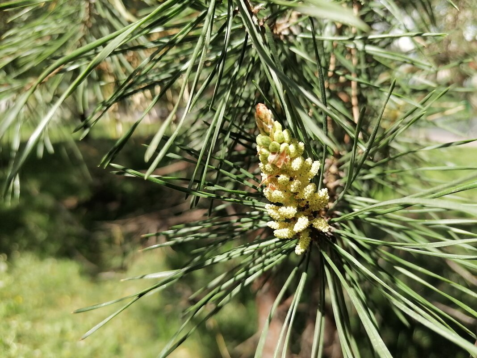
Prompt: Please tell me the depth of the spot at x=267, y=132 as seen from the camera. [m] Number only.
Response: 0.124

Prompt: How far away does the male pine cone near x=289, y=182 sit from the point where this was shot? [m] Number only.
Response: 0.128

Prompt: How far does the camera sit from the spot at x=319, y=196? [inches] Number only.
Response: 5.1

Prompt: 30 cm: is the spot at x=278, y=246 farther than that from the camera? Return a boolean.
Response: False

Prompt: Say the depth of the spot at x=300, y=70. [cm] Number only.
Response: 15.9

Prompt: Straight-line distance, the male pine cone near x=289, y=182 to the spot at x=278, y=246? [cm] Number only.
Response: 2.3

